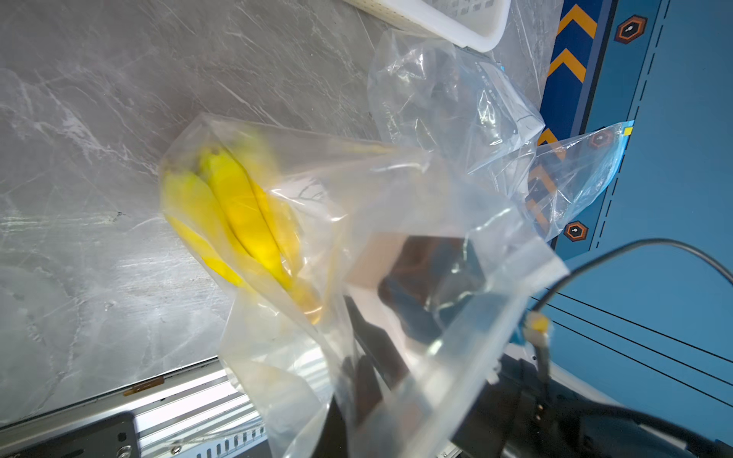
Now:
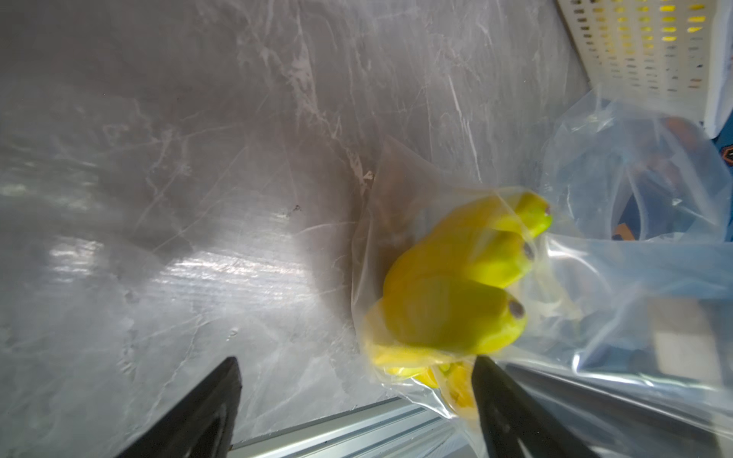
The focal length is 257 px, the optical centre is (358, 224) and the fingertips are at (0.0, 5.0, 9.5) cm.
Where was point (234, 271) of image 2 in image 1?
[89, 265]
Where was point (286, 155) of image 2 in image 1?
[90, 182]
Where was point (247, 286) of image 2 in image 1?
[105, 272]
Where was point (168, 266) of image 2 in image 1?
[35, 272]
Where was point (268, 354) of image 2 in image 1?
[149, 314]
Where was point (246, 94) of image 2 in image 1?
[36, 154]
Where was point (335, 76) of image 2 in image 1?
[105, 119]
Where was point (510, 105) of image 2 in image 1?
[305, 78]
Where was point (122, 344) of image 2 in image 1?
[26, 324]
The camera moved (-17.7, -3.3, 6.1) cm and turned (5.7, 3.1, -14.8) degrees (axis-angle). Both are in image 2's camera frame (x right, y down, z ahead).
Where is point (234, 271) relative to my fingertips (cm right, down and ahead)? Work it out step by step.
In image 1: (89, 265)
Lens distortion: small
Corrected for the turn = (89, 265) rotated by (-5.7, -3.1, 14.8) degrees = (51, 217)
Shift in x = 51 − 234 = -183 px
Pixels from centre = 51 − 358 = -307 px
Depth = (focal length × move right − pixels from centre × move ahead) / shift = (257 × (-17.7) − (-307) × 6.1) / (-183) = (-4548.9 − (-1872.7)) / (-183) = -2676.2 / (-183) = 14.6 cm
Right of the camera ≈ -7.0 cm
Down from the camera ≈ 2.5 cm
From the fingertips = (right, down, depth) − fingertips = (-7.0, 2.5, 14.6) − (0.0, 5.0, 9.5) = (-7.0, -2.5, 5.1) cm
Between the fingers? no
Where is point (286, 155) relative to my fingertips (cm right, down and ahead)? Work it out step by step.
In image 1: (90, 182)
Lens distortion: small
Corrected for the turn = (90, 182) rotated by (-5.7, -3.1, 14.8) degrees = (84, 135)
Shift in x = 84 − 286 = -202 px
Pixels from centre = 84 − 358 = -274 px
Depth = (focal length × move right − pixels from centre × move ahead) / shift = (257 × (-17.7) − (-274) × 6.1) / (-202) = (-4548.9 − (-1671.4)) / (-202) = -2877.5 / (-202) = 14.2 cm
Right of the camera ≈ -4.0 cm
Down from the camera ≈ -3.6 cm
From the fingertips = (right, down, depth) − fingertips = (-4.0, -3.6, 14.2) − (0.0, 5.0, 9.5) = (-4.0, -8.6, 4.7) cm
Between the fingers? no
